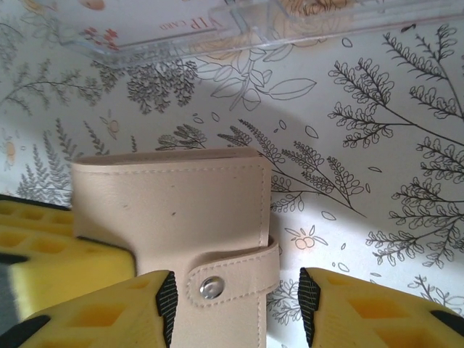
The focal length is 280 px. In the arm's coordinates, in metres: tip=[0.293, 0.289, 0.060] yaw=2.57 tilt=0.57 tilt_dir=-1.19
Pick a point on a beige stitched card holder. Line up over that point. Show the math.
Beige stitched card holder: at (189, 210)
Spot straight below the gripper: (266, 253)
Error right in the picture ≈ -0.022 m
Error up in the picture ≈ 0.020 m
Picture right, in the arm's axes = (cos(yaw), sin(yaw)) = (cos(2.57), sin(2.57)) = (-0.841, 0.541)
Picture up, in the arm's axes = (-sin(yaw), cos(yaw)) = (-0.541, -0.841)
Move = error right × picture right + error up × picture up = -0.022 × (-0.841, 0.541) + 0.020 × (-0.541, -0.841) = (0.008, -0.029) m
Target = tip + move = (0.293, 0.289) + (0.008, -0.029) = (0.301, 0.260) m
Length of the move = √(0.008² + (-0.029)²) = 0.030 m
Lined up to begin with (within 0.02 m)? 0.030 ≥ 0.02, so no
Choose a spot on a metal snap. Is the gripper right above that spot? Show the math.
Metal snap: at (212, 288)
Spot straight below the gripper: (266, 253)
Error right in the picture ≈ -0.016 m
Error up in the picture ≈ -0.010 m
Picture right, in the arm's axes = (cos(yaw), sin(yaw)) = (cos(2.57), sin(2.57)) = (-0.841, 0.541)
Picture up, in the arm's axes = (-sin(yaw), cos(yaw)) = (-0.541, -0.841)
Move = error right × picture right + error up × picture up = -0.016 × (-0.841, 0.541) + (-0.010) × (-0.541, -0.841) = (0.019, 0.000) m
Target = tip + move = (0.293, 0.289) + (0.019, 0.000) = (0.312, 0.289) m
Length of the move = √(0.019² + 0.000²) = 0.019 m
Lined up (within 0.02 m)? 0.019 < 0.02, so yes
